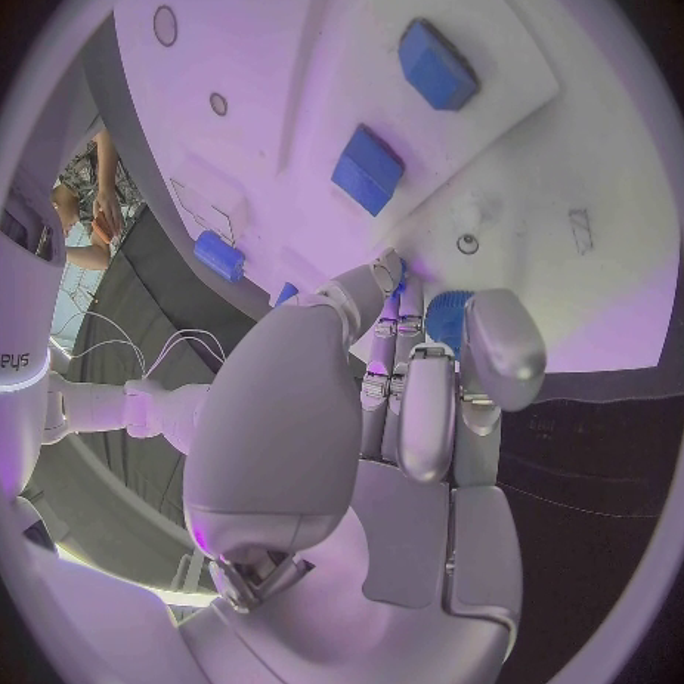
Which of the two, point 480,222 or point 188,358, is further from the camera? That would be point 188,358.
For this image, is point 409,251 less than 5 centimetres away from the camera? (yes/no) no
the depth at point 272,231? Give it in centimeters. It's roughly 15.6 centimetres from the lens.
